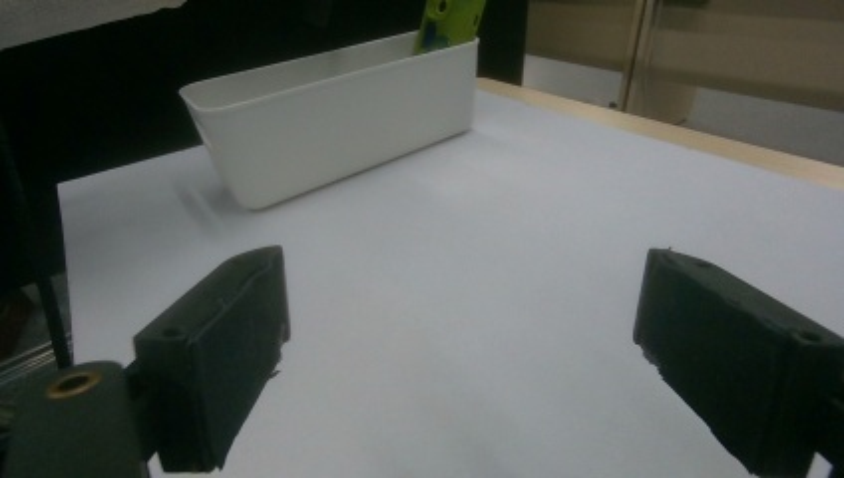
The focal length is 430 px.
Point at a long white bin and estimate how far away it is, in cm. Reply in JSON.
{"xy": [303, 120], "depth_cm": 35.4}
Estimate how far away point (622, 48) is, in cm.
164.1
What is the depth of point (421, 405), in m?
0.21
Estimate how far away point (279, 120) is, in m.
0.34
